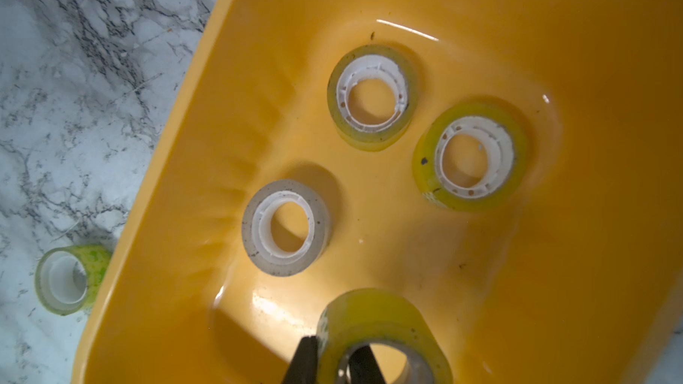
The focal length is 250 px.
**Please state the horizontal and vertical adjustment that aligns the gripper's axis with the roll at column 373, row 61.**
18 millimeters right, 94 millimeters up.

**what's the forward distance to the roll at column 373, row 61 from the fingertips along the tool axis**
About 82 millimeters.

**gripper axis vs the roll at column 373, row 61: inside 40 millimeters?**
no

